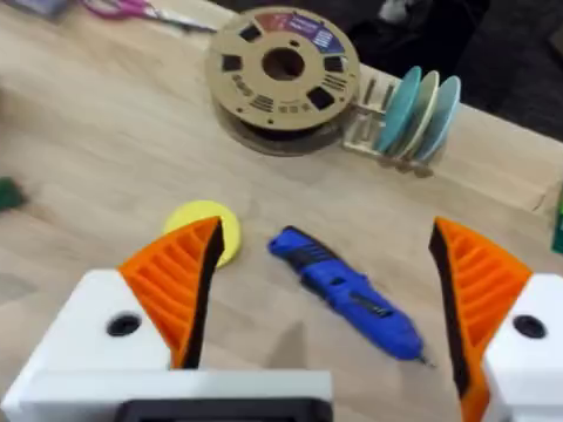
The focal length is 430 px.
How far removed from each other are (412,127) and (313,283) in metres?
0.21

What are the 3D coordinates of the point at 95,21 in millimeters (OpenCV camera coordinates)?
(-274, -281, 655)

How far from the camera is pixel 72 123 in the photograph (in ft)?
1.93

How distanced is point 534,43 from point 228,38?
159.3 centimetres

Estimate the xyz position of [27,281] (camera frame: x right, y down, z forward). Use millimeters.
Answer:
(-286, 80, 511)

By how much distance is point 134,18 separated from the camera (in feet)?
2.16

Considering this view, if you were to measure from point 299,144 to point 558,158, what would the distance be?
0.37 m

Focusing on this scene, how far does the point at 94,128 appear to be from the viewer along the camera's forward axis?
1.927ft

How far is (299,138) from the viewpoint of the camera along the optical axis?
58.0cm

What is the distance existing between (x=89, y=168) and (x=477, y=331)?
53.7 centimetres

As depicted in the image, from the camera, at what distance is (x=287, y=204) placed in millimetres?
549

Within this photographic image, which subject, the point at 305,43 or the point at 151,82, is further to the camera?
the point at 151,82

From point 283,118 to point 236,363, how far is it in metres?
0.29

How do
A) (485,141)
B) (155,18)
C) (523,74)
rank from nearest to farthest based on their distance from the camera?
(485,141)
(155,18)
(523,74)

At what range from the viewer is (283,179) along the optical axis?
562 mm

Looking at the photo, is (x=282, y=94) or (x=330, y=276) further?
(x=282, y=94)

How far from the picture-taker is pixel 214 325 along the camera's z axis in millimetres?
493

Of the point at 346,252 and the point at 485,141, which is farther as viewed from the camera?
the point at 485,141

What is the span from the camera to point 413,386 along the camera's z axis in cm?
46.7

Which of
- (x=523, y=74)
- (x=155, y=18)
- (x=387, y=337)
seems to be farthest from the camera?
(x=523, y=74)

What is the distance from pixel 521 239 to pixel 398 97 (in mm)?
243

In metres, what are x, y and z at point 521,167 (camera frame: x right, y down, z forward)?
(0.335, -0.061, 0.573)

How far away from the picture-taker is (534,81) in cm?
157.1
